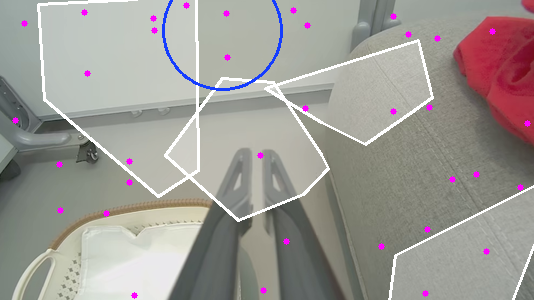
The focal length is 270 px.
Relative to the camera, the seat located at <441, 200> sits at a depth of 21.5 centimeters.
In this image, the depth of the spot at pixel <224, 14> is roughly 57.4 centimeters.
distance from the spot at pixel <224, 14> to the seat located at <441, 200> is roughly 54.5 centimeters
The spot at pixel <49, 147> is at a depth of 66.7 centimeters.
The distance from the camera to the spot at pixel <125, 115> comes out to 83.6 centimeters.
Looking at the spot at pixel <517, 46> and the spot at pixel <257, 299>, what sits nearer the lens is the spot at pixel <517, 46>.
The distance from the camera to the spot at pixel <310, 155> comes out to 65.4 centimeters.
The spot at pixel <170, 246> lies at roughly 46.4 centimeters from the camera.
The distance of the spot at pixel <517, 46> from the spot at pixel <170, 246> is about 50.8 centimeters.
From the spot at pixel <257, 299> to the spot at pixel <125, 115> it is 68.9 centimeters.
